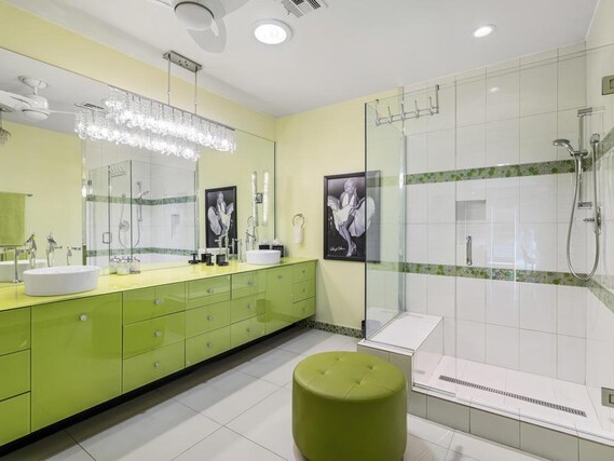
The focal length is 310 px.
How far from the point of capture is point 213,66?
109 inches

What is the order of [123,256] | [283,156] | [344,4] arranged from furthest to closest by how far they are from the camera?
[283,156]
[123,256]
[344,4]

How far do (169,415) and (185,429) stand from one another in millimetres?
204

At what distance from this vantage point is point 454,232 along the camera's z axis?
2897 millimetres

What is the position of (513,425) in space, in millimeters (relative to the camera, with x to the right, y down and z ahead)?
(1183, 1124, 1845)

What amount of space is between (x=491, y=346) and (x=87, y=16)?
393cm

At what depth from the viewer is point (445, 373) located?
2.52 m

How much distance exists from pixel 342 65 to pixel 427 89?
0.83 m

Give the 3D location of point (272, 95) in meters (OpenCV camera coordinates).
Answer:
(-0.38, -1.45, 3.38)

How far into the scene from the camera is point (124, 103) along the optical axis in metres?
2.40

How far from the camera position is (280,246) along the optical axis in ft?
12.7

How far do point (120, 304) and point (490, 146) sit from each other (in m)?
3.09

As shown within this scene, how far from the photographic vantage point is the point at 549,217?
2.51 m

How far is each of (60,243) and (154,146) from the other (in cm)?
111

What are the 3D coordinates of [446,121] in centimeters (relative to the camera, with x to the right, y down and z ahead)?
(127, -100, 291)

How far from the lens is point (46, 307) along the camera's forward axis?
1645 millimetres

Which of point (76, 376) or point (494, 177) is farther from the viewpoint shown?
point (494, 177)

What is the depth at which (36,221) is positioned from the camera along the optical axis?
6.75 feet

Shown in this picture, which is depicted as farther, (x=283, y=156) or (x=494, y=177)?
(x=283, y=156)

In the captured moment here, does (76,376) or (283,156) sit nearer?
(76,376)

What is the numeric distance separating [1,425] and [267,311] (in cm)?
198

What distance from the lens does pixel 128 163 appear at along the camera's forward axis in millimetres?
2653

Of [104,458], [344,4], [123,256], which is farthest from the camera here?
[123,256]
